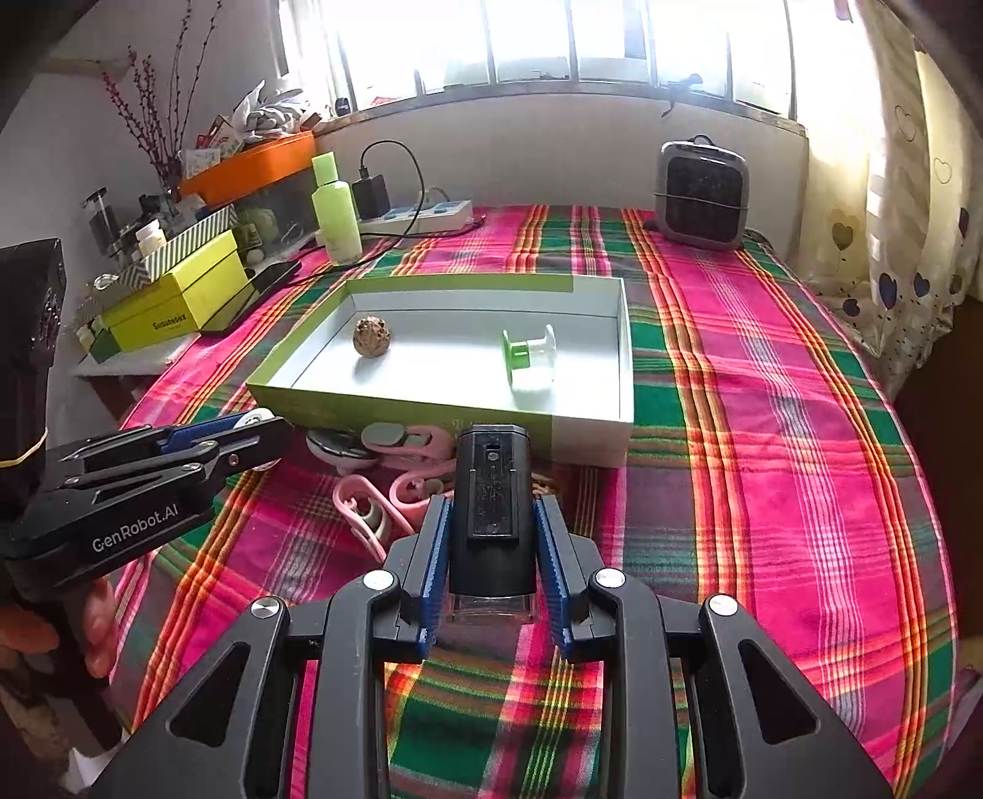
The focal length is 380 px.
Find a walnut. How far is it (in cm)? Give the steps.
Position in the image: (370, 339)
Opposite edges: (352, 336), (390, 336)
Apparent size = 390 - 352 = 38 px
Physical size ≈ 2.8 cm
Distance from the camera = focal length × physical size / apparent size = 380 × 2.8 / 38 = 28.0 cm
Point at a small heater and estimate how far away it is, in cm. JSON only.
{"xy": [701, 181], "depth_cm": 32.5}
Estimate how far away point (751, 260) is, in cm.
36.1
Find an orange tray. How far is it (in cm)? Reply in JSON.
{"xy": [271, 162], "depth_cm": 45.3}
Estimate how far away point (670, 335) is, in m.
0.26
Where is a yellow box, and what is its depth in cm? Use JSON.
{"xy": [182, 300], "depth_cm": 36.8}
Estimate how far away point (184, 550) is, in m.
0.17
